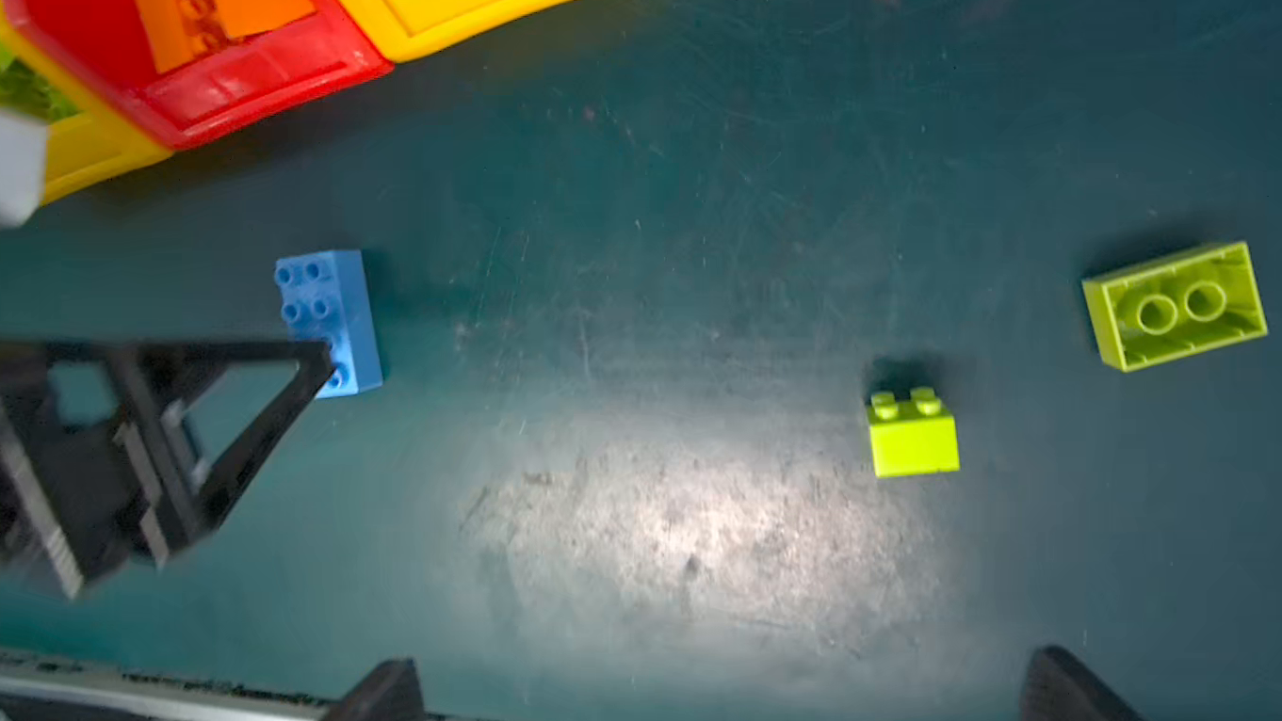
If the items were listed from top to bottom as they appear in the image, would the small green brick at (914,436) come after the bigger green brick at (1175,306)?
Yes
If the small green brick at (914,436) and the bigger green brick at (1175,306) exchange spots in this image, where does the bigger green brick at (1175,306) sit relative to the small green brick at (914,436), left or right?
Left
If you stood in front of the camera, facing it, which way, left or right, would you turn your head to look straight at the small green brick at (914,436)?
Left
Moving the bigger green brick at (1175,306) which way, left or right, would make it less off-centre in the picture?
Left
